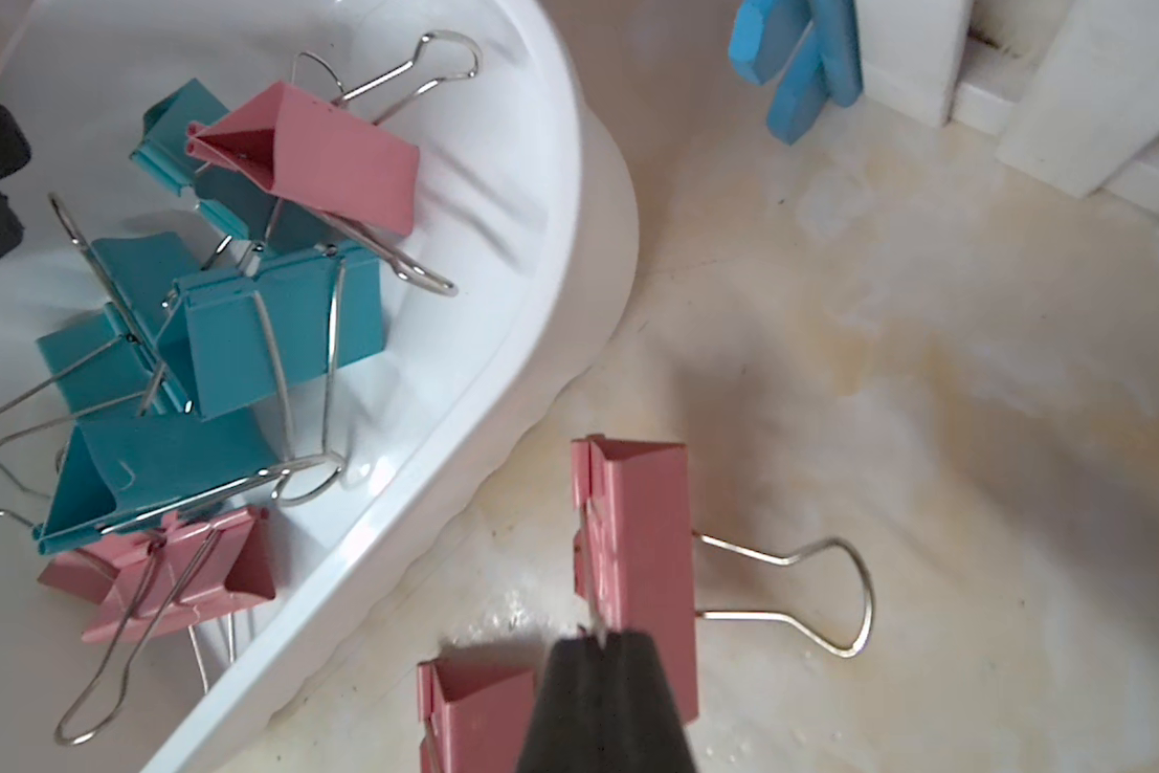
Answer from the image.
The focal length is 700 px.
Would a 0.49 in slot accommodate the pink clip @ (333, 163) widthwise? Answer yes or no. No
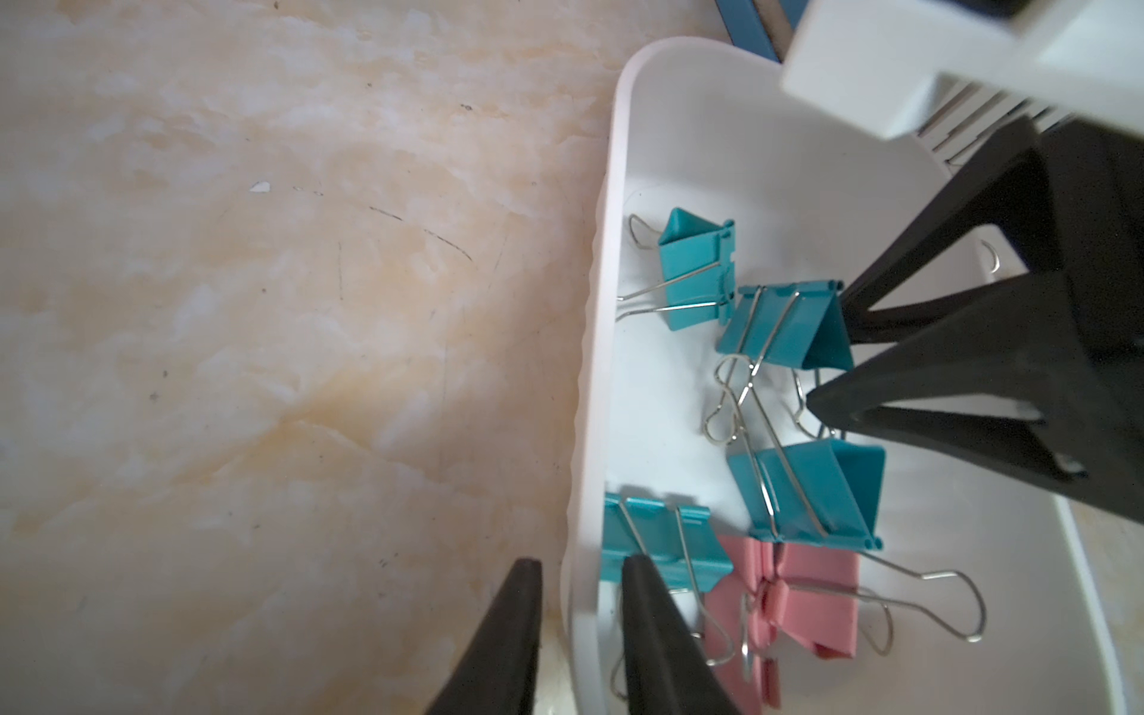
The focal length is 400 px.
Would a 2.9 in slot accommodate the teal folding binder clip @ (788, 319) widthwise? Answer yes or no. Yes
